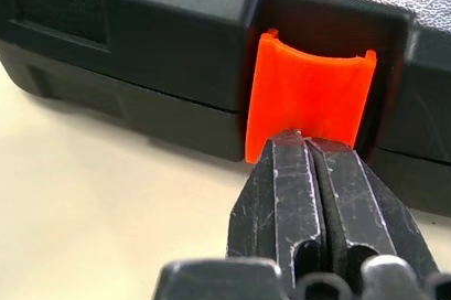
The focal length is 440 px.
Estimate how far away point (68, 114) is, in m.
0.14
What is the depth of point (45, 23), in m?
0.12
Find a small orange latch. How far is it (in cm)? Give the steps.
Location: (314, 95)
Opposite edges: (251, 94), (360, 116)
Size in the image = sqrt((360 - 251)^2 + (116 - 94)^2) = 111 px
True size: about 2.7 cm
Depth = focal length * true size / size in the image = 440 * 2.7 / 111 = 10.7 cm
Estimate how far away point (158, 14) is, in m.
0.10
